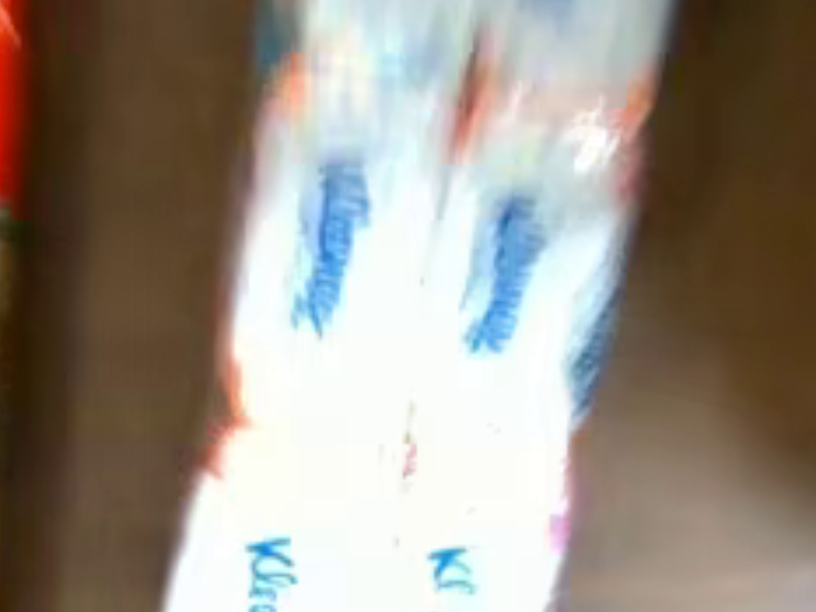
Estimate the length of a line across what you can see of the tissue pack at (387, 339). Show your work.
True size ≈ 5.5 cm
Edge pixels: (232, 312), (594, 377)
Apparent size = √((594 − 232)² + (377 − 312)²) = 368 px
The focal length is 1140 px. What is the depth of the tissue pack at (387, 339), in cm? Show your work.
Depth = focal length × true size ÷ apparent size = 1140 × 5.5 ÷ 368 = 17.0 cm
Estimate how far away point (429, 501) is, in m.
0.16
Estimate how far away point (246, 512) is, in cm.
16.0
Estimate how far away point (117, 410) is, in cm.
22.9
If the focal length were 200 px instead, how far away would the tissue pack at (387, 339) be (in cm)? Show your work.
Depth = focal length × true size ÷ apparent size = 200 × 5.5 ÷ 368 = 3.0 cm
